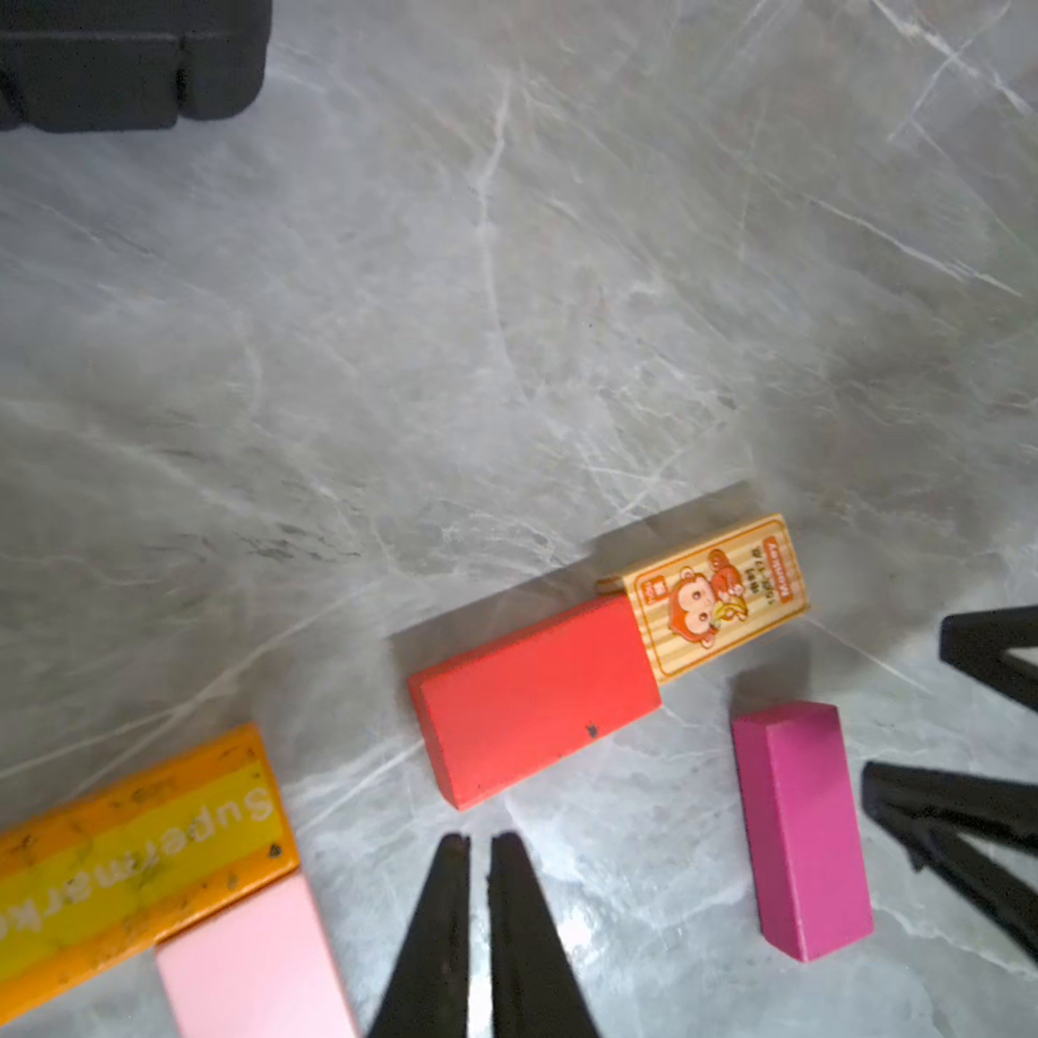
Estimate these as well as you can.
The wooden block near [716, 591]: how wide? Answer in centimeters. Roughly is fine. 3 centimeters
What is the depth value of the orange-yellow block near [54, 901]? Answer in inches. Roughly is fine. 4 inches
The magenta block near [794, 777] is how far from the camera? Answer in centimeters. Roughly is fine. 17 centimeters
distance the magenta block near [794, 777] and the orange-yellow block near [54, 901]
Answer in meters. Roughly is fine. 0.18 meters
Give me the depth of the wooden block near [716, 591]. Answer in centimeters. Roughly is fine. 17 centimeters
